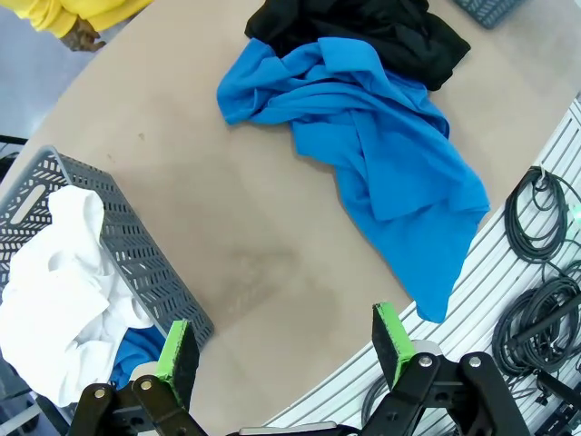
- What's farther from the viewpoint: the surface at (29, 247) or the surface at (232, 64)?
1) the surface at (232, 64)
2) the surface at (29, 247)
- 1) the surface at (232, 64)
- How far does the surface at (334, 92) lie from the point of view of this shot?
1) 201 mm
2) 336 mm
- 2) 336 mm
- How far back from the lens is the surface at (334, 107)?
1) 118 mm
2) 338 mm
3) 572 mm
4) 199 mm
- 2) 338 mm
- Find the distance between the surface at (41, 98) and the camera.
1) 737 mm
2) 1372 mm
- 2) 1372 mm
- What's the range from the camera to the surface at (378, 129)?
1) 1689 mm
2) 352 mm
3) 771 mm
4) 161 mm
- 2) 352 mm
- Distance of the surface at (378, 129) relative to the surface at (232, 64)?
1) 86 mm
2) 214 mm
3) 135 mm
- 2) 214 mm
